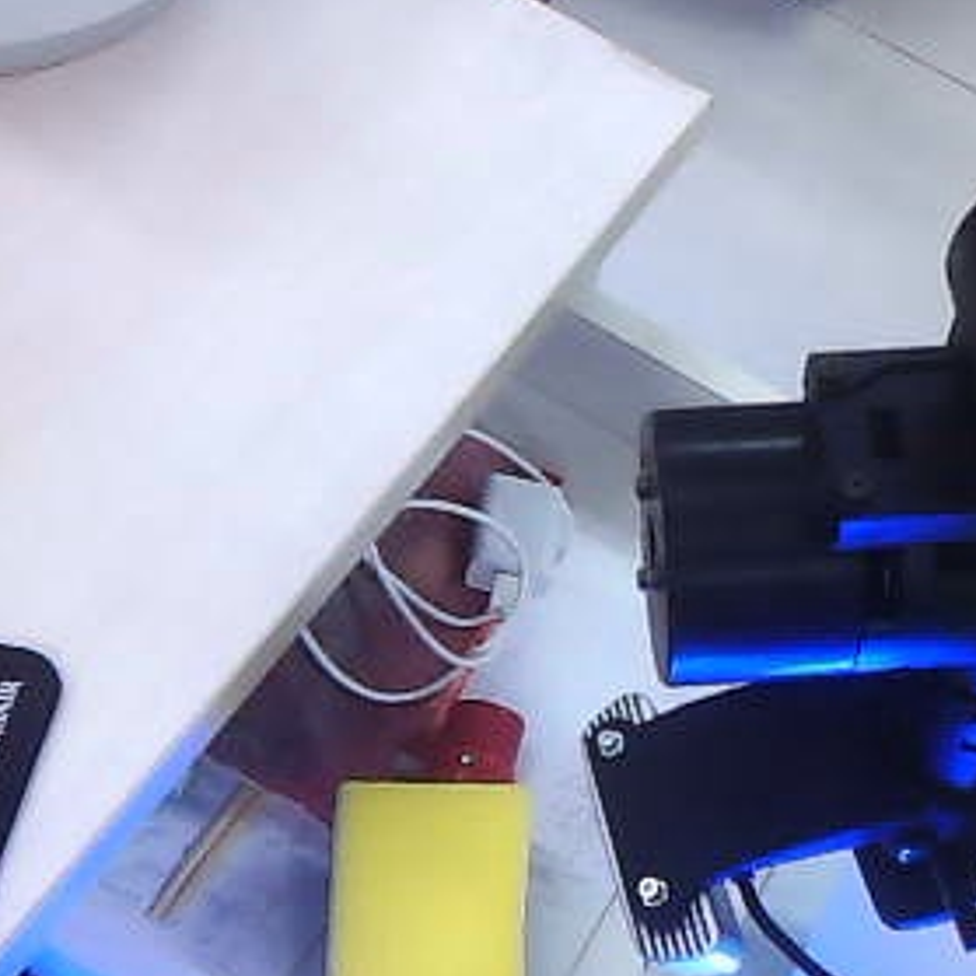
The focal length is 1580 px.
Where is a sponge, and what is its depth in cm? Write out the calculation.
Position in the image: (428, 855)
Edge pixels: (329, 924), (521, 931)
Size in pixels = √((521 − 329)² + (931 − 924)²) = 192 px
Actual size ≈ 6.8 cm
Depth = focal length × actual size / size in pixels = 1580 × 6.8 / 192 = 56.0 cm
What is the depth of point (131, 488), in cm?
50.6
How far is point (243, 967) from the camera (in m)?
0.595
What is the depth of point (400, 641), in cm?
65.3
